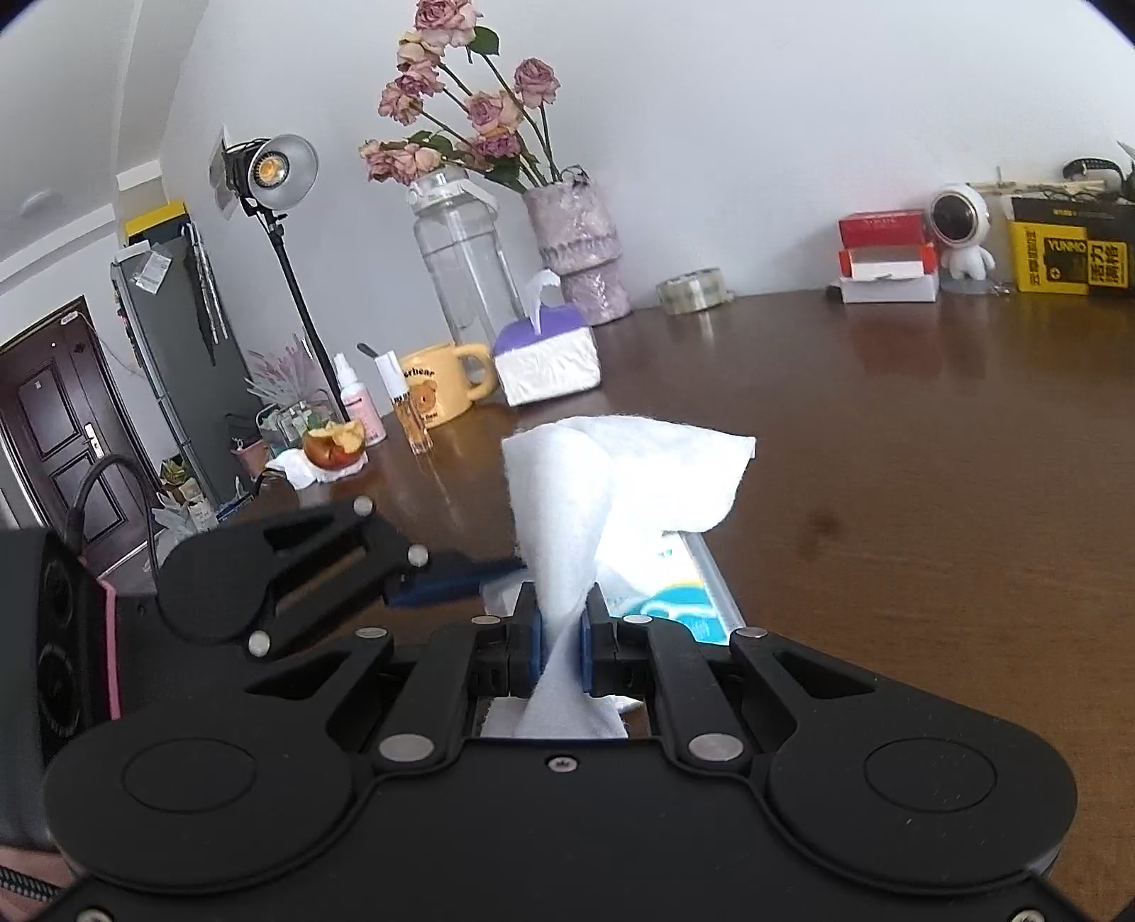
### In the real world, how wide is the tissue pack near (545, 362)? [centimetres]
about 10 cm

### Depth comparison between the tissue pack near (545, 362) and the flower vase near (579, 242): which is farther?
the flower vase

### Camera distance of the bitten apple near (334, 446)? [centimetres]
about 51 cm

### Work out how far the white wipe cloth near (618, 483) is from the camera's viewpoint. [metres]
about 0.14 m

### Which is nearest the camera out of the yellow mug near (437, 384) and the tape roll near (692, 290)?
the yellow mug

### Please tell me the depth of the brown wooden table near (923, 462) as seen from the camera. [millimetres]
about 237 mm

